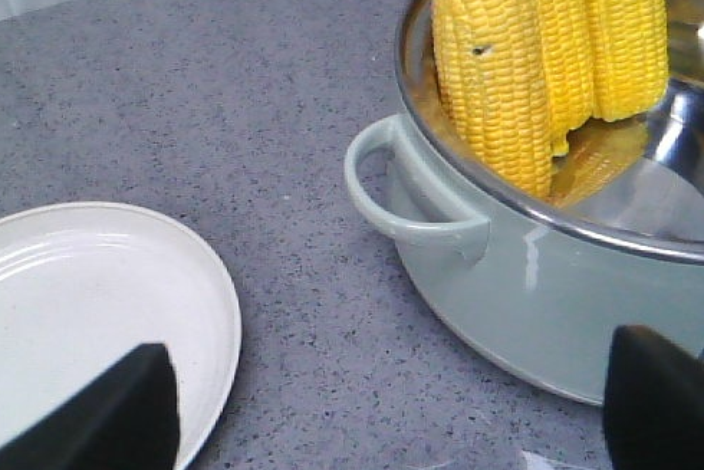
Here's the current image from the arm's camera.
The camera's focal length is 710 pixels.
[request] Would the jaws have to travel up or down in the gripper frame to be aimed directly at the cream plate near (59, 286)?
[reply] down
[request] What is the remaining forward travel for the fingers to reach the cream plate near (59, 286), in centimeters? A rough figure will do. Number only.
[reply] 25
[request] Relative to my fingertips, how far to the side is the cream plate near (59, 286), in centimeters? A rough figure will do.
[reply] left: 18
